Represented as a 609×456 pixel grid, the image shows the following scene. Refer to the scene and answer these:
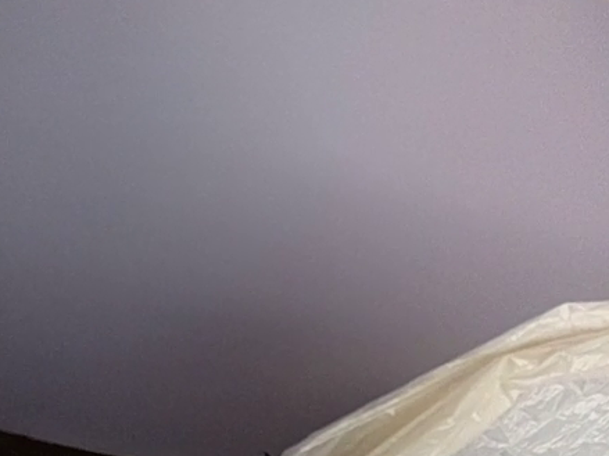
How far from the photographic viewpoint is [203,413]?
68.7 cm

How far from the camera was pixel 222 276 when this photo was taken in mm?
632

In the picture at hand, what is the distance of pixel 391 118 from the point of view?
61.3 centimetres

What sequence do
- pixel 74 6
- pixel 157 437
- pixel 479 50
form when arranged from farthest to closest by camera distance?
pixel 157 437 → pixel 479 50 → pixel 74 6

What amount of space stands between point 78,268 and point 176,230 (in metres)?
0.153

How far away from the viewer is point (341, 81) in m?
0.588

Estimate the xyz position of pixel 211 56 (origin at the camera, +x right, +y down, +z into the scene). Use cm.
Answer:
(-11.4, -21.7, 55.1)

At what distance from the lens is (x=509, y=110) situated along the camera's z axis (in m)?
0.640

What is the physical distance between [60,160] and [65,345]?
278 millimetres

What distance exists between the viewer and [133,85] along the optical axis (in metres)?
0.544

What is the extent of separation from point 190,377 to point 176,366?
0.028m

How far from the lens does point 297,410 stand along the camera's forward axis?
714mm

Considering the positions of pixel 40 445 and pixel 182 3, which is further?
pixel 40 445

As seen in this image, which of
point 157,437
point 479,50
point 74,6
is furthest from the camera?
point 157,437

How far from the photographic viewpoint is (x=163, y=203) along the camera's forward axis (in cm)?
59.1

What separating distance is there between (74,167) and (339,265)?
15.27 inches

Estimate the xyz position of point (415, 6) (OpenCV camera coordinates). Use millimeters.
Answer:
(154, -301, 576)

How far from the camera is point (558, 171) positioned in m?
0.684

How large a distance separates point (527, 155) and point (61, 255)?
0.704 meters

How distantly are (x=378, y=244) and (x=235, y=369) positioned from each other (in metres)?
0.281

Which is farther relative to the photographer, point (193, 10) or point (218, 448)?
point (218, 448)

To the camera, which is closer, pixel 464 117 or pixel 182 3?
pixel 182 3

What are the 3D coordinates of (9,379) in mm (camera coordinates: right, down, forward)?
(-470, 242, 615)
